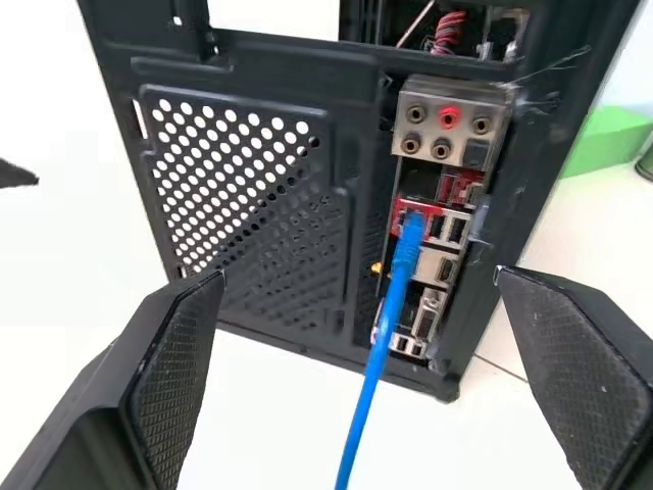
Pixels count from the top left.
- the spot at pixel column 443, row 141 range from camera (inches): 5.7
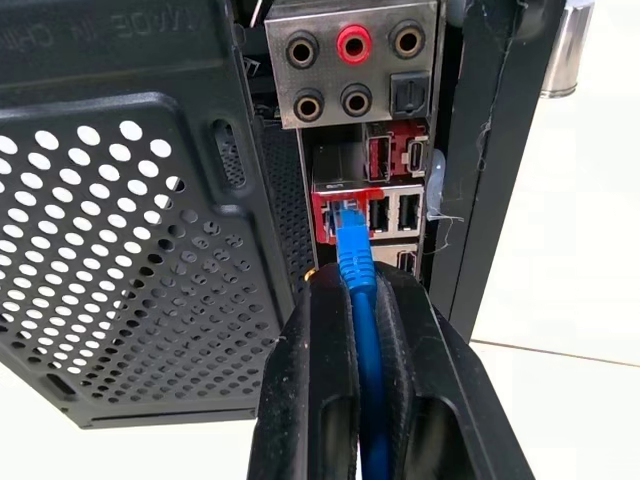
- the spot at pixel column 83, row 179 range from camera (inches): 4.3
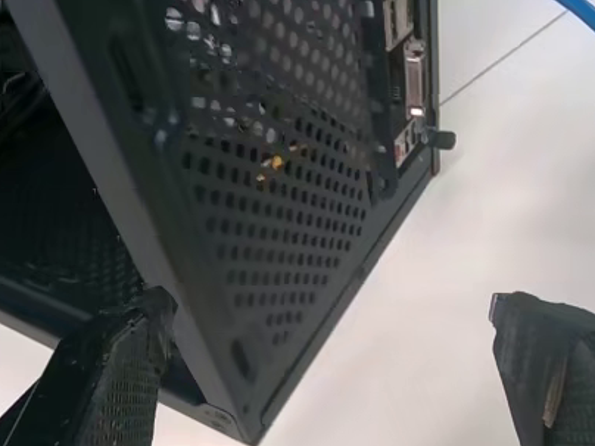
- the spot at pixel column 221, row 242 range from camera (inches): 6.7
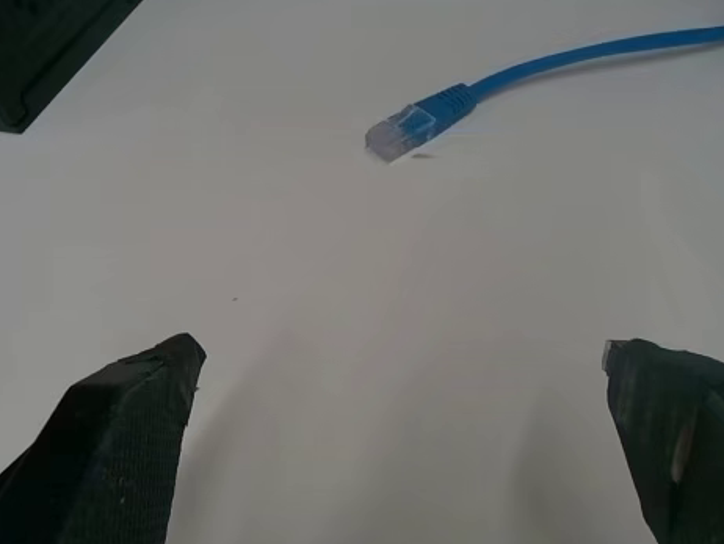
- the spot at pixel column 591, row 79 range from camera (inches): 8.6
